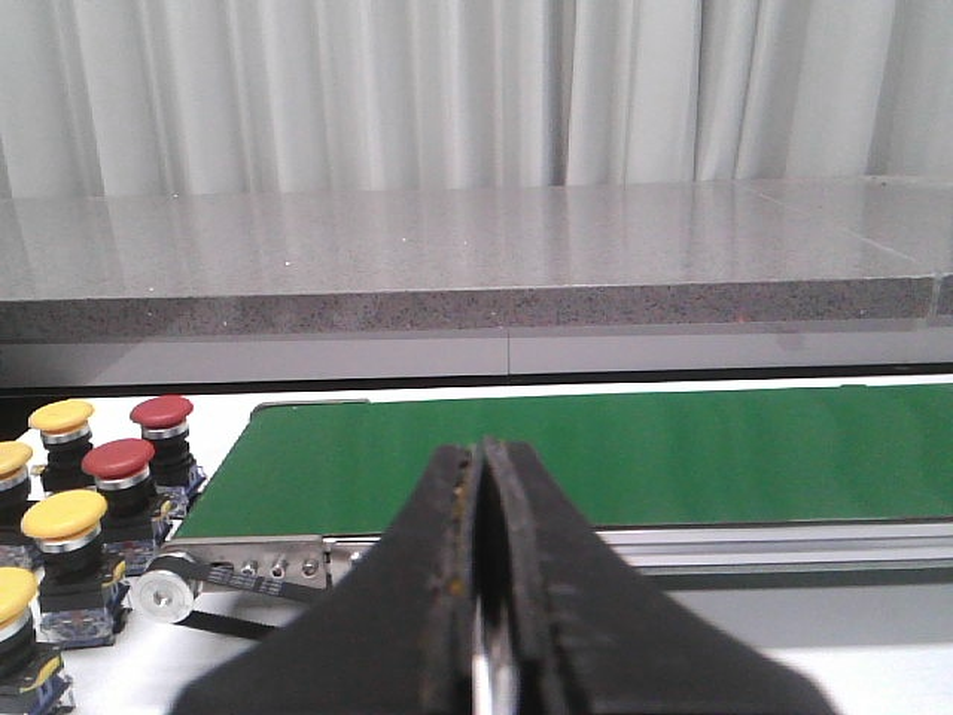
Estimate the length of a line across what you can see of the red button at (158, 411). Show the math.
Physical size ≈ 3.7 cm
Edges: (131, 411), (191, 411)
Apparent size = 191 - 131 = 60 px
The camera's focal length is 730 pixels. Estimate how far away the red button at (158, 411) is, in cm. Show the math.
Distance from the camera = focal length · physical size / apparent size = 730 · 3.7 / 60 = 45.0 cm
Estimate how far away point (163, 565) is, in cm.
32.8
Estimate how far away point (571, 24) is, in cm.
100.5
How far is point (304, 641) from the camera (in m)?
0.065
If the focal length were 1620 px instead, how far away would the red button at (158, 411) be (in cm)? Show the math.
Distance from the camera = focal length · physical size / apparent size = 1620 · 3.7 / 60 = 99.9 cm
